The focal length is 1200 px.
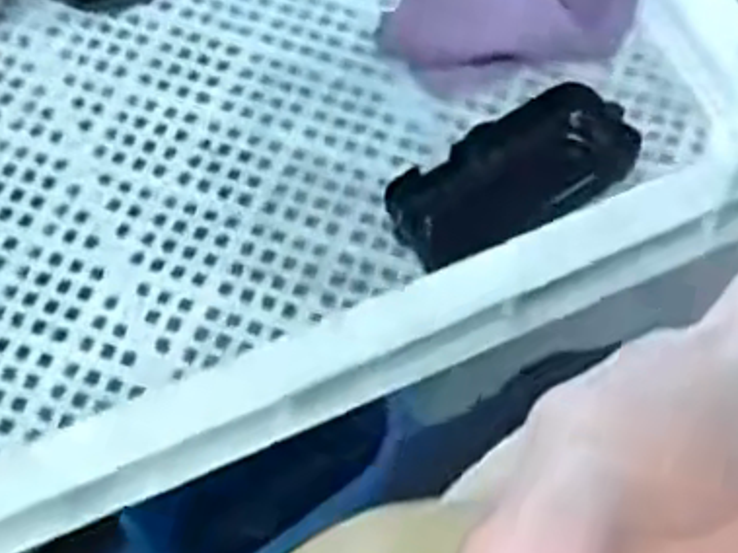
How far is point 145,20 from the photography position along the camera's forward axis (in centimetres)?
59.1

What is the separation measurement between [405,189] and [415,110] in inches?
2.27

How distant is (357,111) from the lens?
55.9 cm

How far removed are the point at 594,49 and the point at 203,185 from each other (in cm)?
19.0

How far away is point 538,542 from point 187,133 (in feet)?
1.29

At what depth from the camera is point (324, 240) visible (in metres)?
0.53

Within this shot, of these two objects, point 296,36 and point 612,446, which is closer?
point 612,446

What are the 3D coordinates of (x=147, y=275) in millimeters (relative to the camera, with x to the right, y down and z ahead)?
(-93, -1, 530)

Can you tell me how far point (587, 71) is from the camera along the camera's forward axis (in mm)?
557

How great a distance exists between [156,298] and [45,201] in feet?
0.23

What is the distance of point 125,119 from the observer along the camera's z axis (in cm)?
56.7

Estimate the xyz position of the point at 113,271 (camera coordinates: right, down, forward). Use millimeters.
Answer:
(-107, -3, 532)

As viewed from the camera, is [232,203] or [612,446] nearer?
[612,446]

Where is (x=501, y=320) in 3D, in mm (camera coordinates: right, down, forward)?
(54, 18, 488)

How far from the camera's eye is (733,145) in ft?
1.53

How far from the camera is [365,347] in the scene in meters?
0.47

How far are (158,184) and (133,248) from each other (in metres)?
0.03

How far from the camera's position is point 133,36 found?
1.925ft

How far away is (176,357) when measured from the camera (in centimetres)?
51.0

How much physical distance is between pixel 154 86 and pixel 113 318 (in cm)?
11.7
